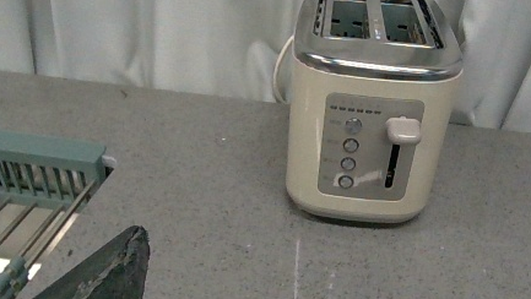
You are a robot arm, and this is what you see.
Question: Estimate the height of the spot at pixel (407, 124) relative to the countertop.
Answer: Approx. 5.4 inches.

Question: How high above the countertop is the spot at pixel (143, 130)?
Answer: Approx. 0.0 inches.

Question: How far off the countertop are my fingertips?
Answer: Approx. 10.4 inches.

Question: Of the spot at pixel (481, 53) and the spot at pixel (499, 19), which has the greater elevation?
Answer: The spot at pixel (499, 19).

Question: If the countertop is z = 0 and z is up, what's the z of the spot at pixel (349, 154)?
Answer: Approx. 3.7 inches.

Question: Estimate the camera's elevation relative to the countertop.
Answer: Approx. 13.2 inches.

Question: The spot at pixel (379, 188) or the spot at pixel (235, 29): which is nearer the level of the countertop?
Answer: The spot at pixel (379, 188).

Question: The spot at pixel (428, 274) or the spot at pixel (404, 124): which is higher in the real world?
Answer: The spot at pixel (404, 124).

